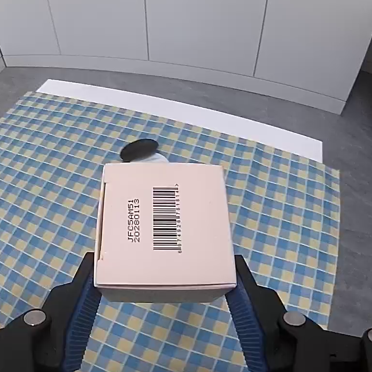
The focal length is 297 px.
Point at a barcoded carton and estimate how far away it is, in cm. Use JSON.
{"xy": [164, 230], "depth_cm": 10.5}
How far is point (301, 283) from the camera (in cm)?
30.9
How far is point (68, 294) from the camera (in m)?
0.09
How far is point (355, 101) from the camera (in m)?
1.23
